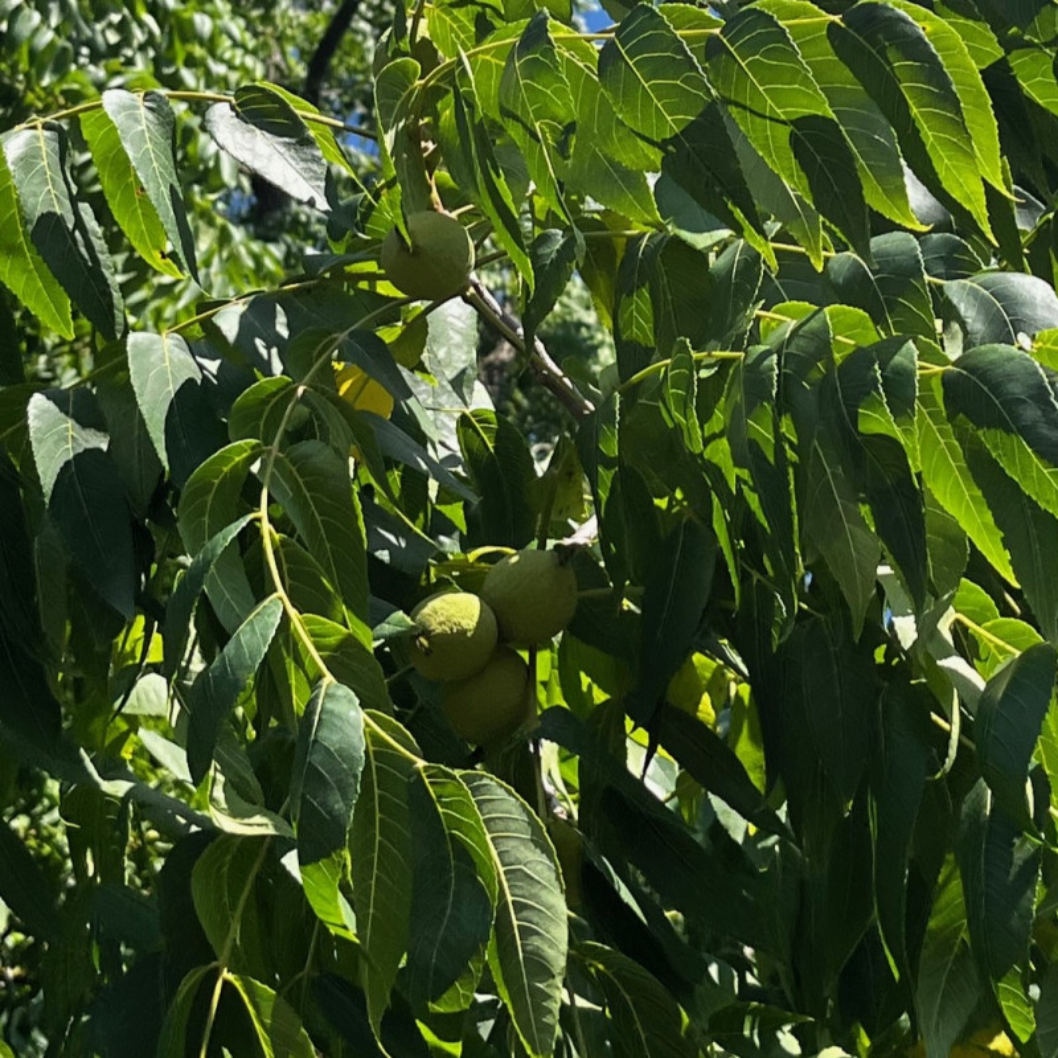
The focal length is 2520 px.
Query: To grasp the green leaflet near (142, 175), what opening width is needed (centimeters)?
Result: The true width of the green leaflet near (142, 175) is 3.8 centimeters.
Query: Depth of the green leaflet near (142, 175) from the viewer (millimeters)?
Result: From the viewpoint of this photo, the green leaflet near (142, 175) is 1252 millimeters away.
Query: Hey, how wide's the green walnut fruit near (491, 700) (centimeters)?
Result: The real-world width of the green walnut fruit near (491, 700) is close to 4.8 centimeters.
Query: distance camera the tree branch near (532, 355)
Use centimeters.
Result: The estimated depth of the tree branch near (532, 355) from the camera is 133.3 centimeters.
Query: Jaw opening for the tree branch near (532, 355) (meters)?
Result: The tree branch near (532, 355) measures 0.012 meters across.
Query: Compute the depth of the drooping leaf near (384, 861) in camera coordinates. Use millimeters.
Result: From where the picture was taken, the drooping leaf near (384, 861) is about 1031 millimeters away.
